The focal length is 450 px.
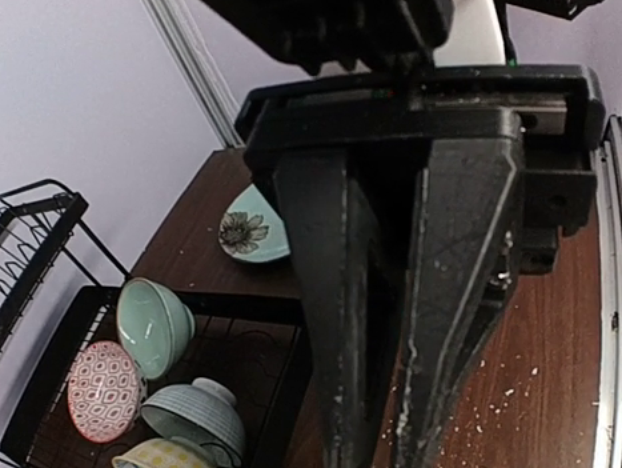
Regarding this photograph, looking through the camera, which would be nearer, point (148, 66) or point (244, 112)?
point (244, 112)

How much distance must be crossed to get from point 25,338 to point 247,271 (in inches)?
13.87

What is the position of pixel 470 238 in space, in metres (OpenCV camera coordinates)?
(0.032, 0.001, 0.086)

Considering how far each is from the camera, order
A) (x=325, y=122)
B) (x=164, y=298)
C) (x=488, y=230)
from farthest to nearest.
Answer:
(x=164, y=298)
(x=325, y=122)
(x=488, y=230)

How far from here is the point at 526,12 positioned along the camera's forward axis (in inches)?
20.62

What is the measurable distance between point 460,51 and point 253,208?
23.87 inches

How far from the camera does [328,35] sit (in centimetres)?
7.0

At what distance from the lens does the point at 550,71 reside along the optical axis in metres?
0.093

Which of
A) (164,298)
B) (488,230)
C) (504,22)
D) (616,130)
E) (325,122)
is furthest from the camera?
(616,130)

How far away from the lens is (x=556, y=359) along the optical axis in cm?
37.6

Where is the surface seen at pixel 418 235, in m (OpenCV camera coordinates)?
(0.022, 0.000, 0.090)

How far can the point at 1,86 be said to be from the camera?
0.514m

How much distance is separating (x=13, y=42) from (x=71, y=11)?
0.378 feet

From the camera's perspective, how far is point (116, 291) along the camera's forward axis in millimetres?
599

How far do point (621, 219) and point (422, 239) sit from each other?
19.81 inches

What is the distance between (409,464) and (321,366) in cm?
2.9

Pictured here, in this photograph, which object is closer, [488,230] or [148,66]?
[488,230]

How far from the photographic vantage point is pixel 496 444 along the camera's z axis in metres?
0.344

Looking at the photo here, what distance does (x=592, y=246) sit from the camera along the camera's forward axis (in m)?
0.445

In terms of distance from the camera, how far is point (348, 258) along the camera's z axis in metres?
0.097

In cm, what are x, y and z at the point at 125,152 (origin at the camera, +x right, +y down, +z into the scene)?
(-31.9, -14.3, 72.3)

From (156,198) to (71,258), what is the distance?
0.239 metres

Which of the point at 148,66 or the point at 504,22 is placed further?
the point at 148,66
